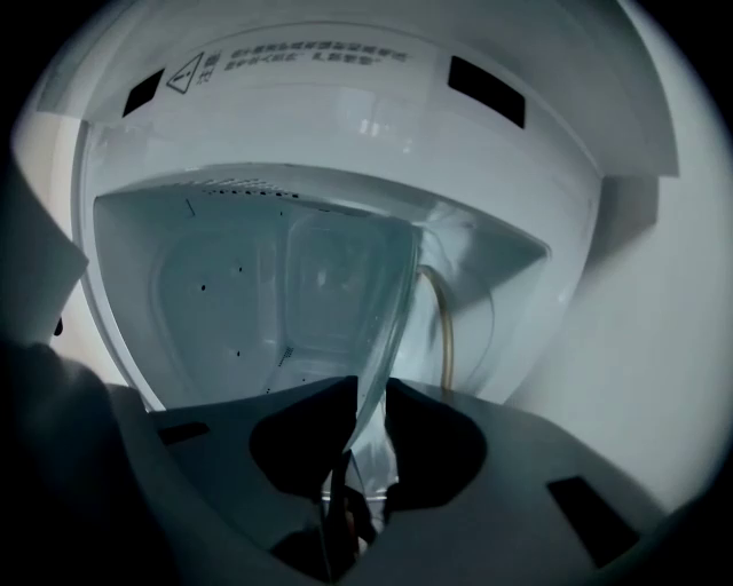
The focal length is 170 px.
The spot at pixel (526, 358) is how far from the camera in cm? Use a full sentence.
The spot at pixel (526, 358) sits 7.3 cm from the camera.
